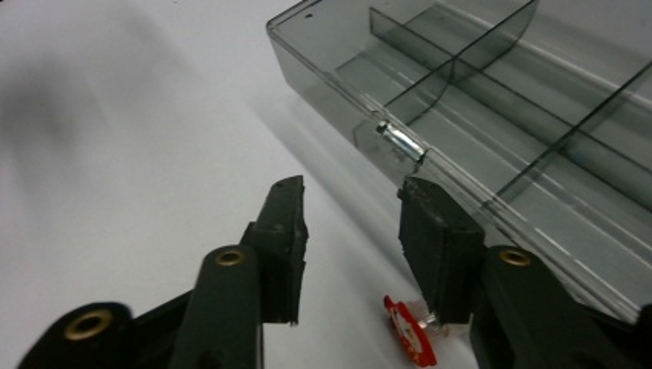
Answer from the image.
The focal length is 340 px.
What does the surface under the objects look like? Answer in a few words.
A plain white surface
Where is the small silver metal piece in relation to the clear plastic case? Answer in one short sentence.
The silver metal piece is at the side wall of the clear plastic case.
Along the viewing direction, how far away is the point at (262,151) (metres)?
0.179 m.
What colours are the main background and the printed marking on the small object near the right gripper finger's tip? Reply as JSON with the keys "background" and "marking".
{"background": "red", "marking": "white"}
